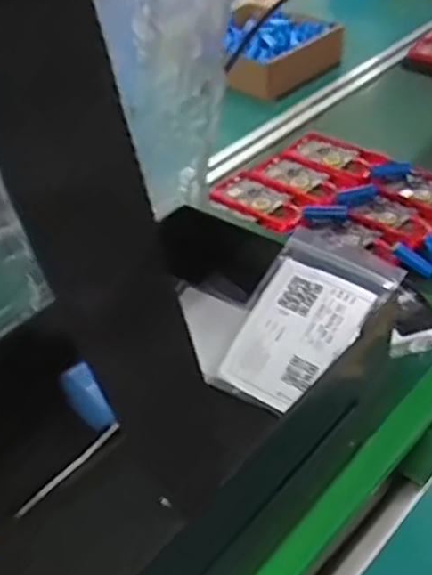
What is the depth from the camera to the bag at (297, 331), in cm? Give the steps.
Edge pixels: (354, 246), (256, 401)
Real size parallel to the image plane ≈ 10.2 cm
Size in pixels = √((354 − 256)² + (401 − 246)²) = 183 px
Focal length ≈ 710 px
Distance = focal length × real size / size in pixels = 710 × 10.2 / 183 = 39.6 cm
